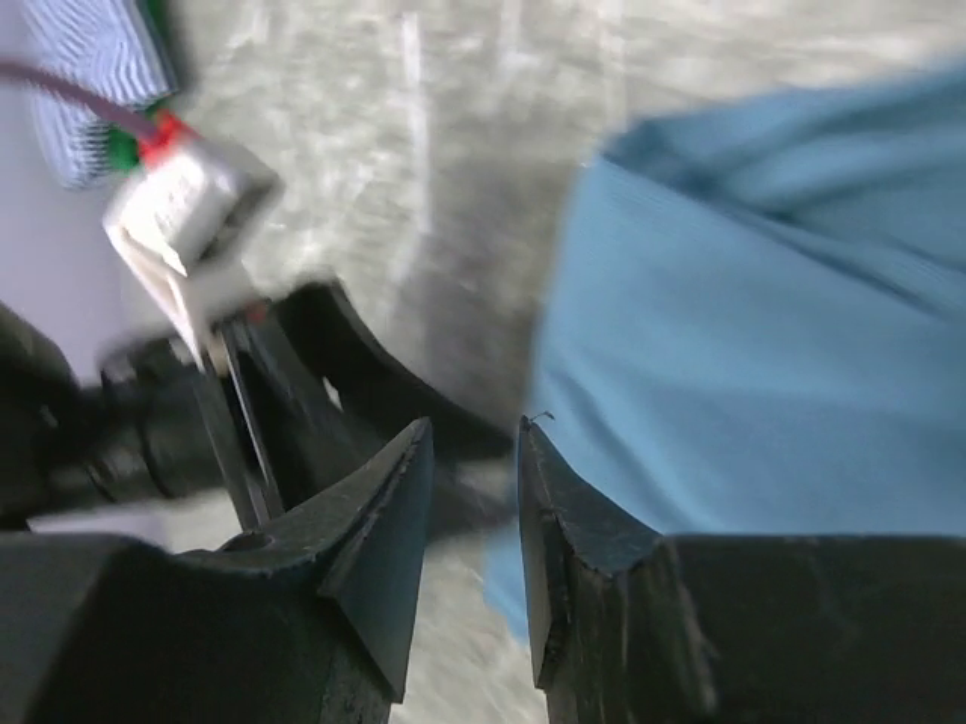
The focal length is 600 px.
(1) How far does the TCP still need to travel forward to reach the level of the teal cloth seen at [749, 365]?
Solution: Approx. 0.045 m
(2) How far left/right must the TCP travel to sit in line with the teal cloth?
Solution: Right 0.090 m
